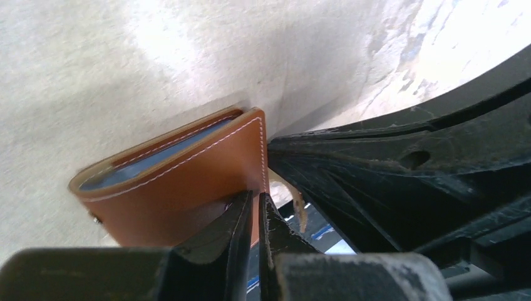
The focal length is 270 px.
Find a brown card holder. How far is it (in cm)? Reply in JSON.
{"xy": [155, 190], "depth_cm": 10.4}
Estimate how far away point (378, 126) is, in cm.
11.1
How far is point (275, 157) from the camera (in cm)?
13.9
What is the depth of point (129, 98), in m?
0.094
